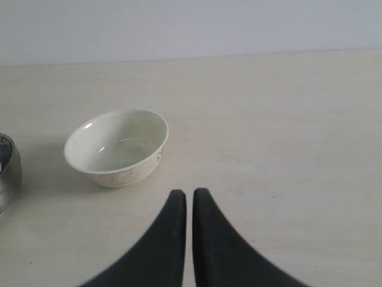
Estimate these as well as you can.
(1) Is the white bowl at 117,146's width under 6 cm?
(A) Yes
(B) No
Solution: (B) No
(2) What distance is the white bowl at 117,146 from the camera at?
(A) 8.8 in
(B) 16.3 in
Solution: (B) 16.3 in
